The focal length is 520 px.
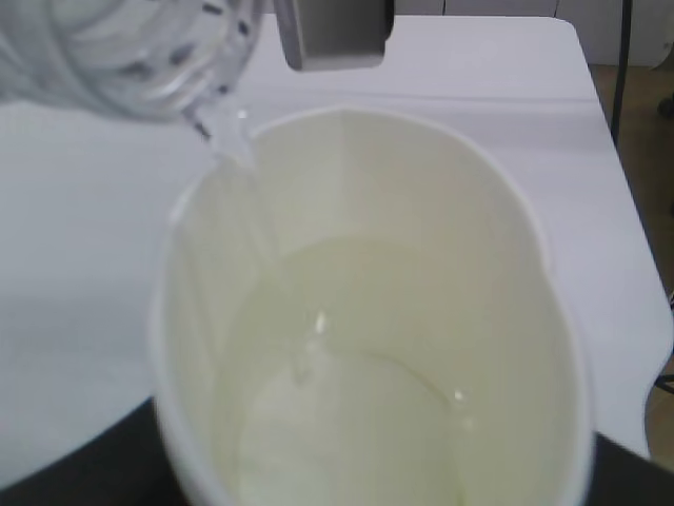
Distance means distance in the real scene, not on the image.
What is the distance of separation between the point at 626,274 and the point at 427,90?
0.216m

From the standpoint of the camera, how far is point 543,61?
434 millimetres

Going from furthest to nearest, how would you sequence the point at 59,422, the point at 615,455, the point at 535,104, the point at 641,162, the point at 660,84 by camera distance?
the point at 660,84
the point at 641,162
the point at 535,104
the point at 59,422
the point at 615,455

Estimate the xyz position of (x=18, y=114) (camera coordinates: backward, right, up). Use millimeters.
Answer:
(-417, -254, 97)

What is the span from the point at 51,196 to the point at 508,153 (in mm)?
290

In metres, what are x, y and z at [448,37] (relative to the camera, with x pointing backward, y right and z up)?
(-0.485, 0.103, 0.185)

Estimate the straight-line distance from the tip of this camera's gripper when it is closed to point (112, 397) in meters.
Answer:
0.136

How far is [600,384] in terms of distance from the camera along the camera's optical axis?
20.8 centimetres

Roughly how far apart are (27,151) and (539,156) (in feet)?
1.151

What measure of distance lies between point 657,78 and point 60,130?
6.094 ft

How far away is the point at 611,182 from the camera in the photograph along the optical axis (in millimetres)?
307

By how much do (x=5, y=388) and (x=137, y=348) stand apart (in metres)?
0.054

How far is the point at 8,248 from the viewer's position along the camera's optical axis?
0.953ft

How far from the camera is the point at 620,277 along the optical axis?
25.0cm

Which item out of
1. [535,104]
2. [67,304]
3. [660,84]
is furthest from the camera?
[660,84]

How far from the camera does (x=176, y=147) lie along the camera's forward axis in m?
0.365

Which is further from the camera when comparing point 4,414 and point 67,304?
point 67,304

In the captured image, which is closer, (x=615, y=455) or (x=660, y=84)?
(x=615, y=455)

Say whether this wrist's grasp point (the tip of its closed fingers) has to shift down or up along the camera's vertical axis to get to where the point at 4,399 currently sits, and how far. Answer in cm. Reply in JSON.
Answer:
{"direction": "down", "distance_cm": 3.2}

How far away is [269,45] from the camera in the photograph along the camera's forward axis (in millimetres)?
496

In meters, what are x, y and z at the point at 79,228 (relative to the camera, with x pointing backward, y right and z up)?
(-0.301, -0.149, 0.004)

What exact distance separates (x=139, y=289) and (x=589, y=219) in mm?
239

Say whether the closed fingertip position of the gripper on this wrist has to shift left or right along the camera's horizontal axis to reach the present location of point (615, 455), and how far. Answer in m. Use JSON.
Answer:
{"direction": "right", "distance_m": 0.035}

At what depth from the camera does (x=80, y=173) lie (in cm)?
34.5

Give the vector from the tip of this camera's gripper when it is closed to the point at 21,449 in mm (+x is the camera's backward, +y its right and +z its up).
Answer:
(-78, -122, -46)

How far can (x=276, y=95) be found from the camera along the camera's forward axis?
1.366 ft

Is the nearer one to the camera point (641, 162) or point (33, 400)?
point (33, 400)
